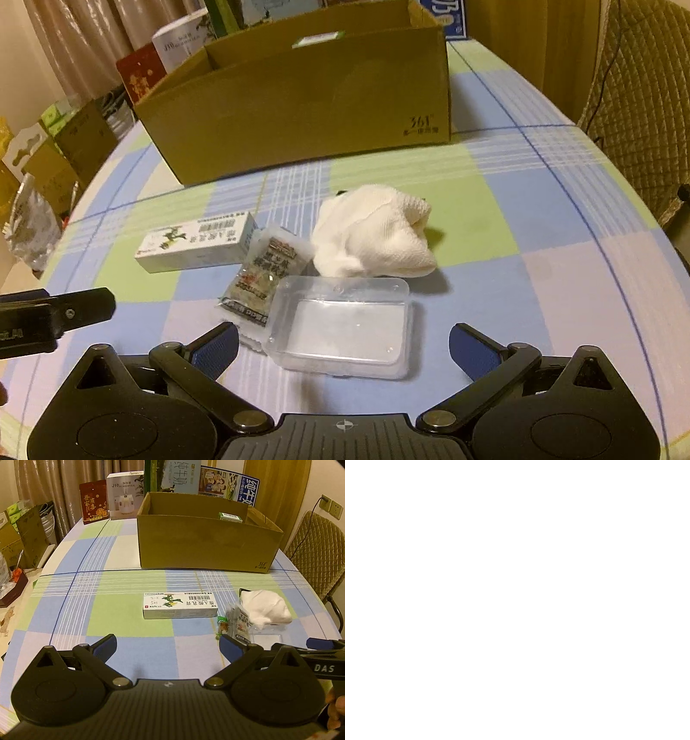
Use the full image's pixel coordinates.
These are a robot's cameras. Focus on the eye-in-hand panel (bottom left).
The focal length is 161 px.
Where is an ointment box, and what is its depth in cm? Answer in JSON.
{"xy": [179, 608], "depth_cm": 25.6}
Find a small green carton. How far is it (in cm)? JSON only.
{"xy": [229, 517], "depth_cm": 32.3}
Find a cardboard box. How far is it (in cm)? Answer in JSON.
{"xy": [202, 541], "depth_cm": 30.8}
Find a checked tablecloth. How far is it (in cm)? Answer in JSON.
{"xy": [129, 623], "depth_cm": 26.2}
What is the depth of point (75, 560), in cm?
37.6
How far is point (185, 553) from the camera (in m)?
0.333
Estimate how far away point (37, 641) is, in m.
0.213
